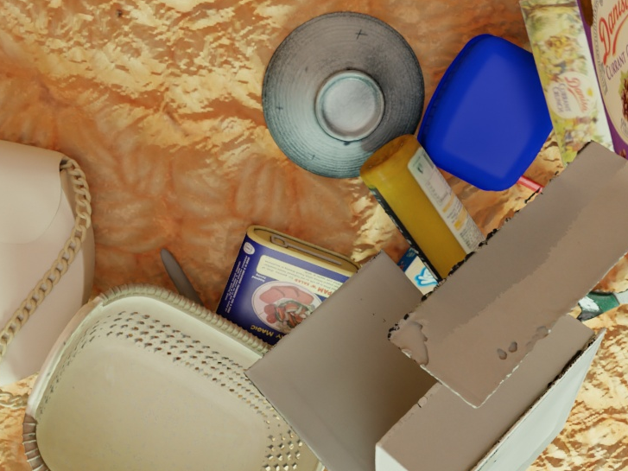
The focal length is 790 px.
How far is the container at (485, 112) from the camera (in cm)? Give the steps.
Edges: (525, 50), (456, 177)
Physical size ≈ 11.7 cm
Size in pixels = √((525 − 456)² + (177 − 50)²) = 145 px
Depth = focal length × physical size ÷ size in pixels = 790 × 11.7 ÷ 145 = 63.7 cm
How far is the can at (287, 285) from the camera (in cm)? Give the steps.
Edges: (246, 229), (357, 271)
Physical size ≈ 10.4 cm
Size in pixels = √((357 − 246)² + (271 − 229)²) = 119 px
Depth = focal length × physical size ÷ size in pixels = 790 × 10.4 ÷ 119 = 69.0 cm
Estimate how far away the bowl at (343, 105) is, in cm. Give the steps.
Edges: (343, 12), (343, 178)
Physical size ≈ 13.4 cm
Size in pixels = 178 − 12 = 166 px
Depth = focal length × physical size ÷ size in pixels = 790 × 13.4 ÷ 166 = 63.8 cm
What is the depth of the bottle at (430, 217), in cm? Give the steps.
Edges: (380, 147), (463, 260)
Physical size ≈ 11.5 cm
Size in pixels = √((463 − 380)² + (260 − 147)²) = 140 px
Depth = focal length × physical size ÷ size in pixels = 790 × 11.5 ÷ 140 = 64.9 cm
